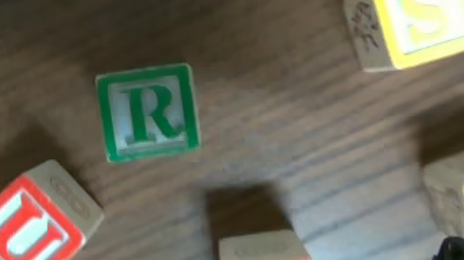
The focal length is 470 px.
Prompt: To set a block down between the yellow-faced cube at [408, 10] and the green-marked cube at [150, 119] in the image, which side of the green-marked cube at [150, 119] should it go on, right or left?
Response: Right.

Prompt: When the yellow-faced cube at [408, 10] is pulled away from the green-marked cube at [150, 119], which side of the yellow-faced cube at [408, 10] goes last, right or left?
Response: Left.

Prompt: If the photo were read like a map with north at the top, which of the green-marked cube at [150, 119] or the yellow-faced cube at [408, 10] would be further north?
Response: The yellow-faced cube.

